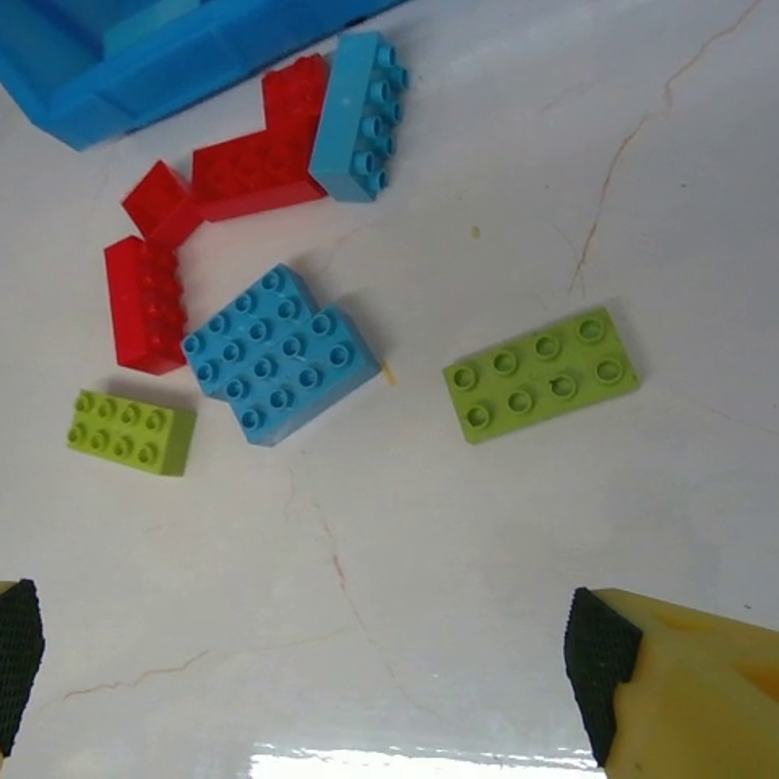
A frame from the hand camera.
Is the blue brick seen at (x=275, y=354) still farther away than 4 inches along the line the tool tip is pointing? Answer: Yes
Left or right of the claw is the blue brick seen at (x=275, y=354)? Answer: Left, judging by the image.
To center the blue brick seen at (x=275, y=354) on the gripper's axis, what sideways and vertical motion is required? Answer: Shift 0.5 inches left and 1.5 inches down.
